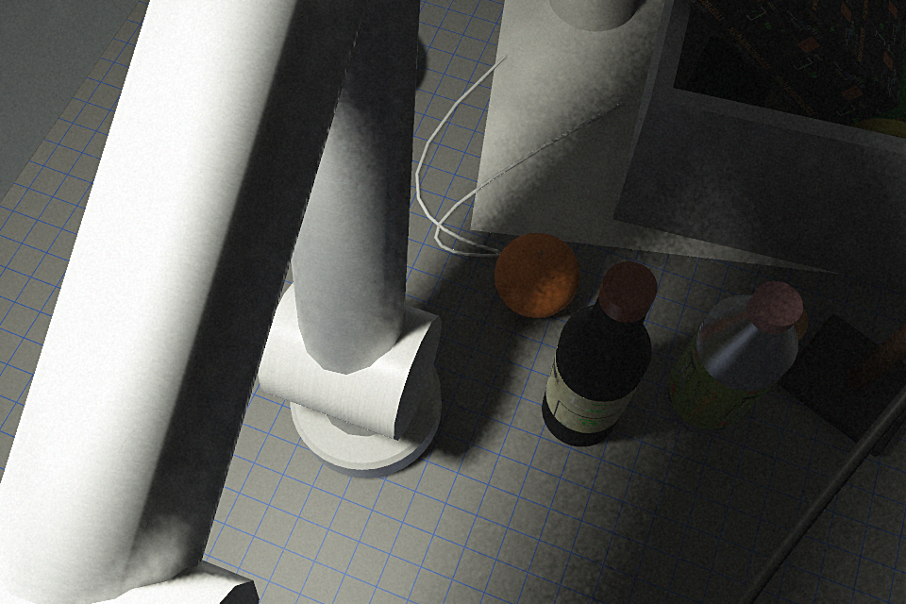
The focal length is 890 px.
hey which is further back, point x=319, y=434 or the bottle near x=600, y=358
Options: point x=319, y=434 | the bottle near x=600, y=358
point x=319, y=434
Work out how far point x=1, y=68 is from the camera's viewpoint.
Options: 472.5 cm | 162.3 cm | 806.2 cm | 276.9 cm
162.3 cm
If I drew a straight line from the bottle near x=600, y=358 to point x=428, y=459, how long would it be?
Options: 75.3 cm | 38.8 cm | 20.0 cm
20.0 cm
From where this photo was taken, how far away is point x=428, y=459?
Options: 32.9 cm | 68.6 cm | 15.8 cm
68.6 cm
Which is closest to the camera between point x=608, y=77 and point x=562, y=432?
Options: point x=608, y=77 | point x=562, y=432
point x=562, y=432
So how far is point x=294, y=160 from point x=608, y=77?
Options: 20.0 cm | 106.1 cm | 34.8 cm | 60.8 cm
60.8 cm
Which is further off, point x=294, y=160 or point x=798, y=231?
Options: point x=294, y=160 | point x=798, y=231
point x=798, y=231
